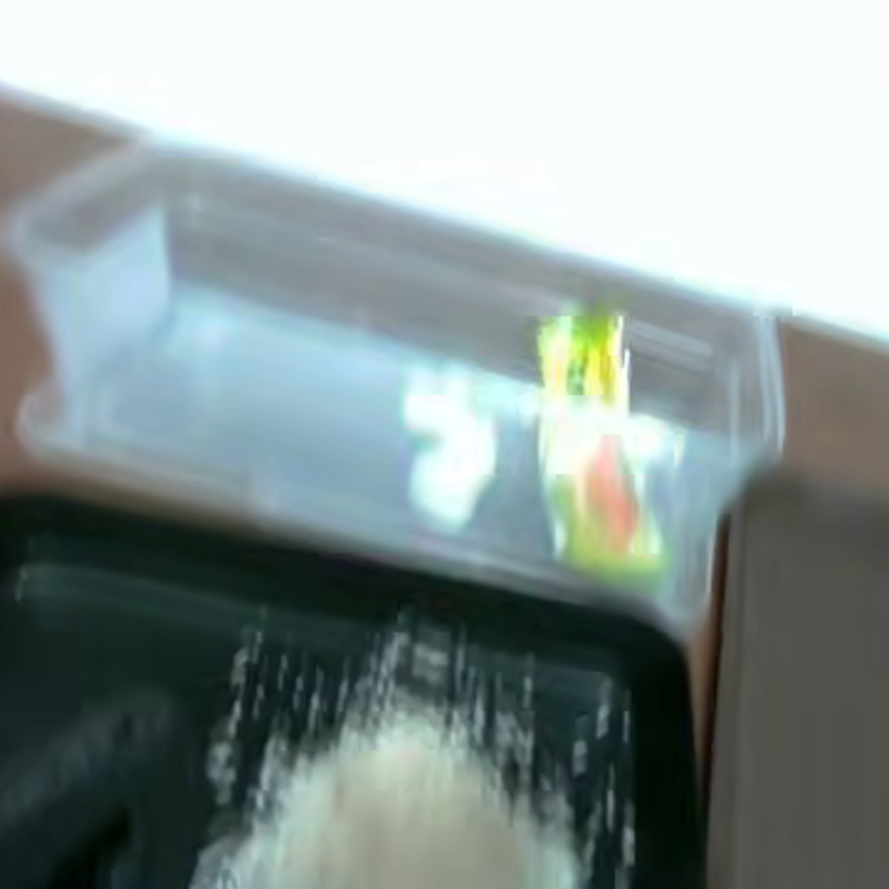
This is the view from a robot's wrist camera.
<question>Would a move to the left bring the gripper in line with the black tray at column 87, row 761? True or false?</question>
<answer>True</answer>
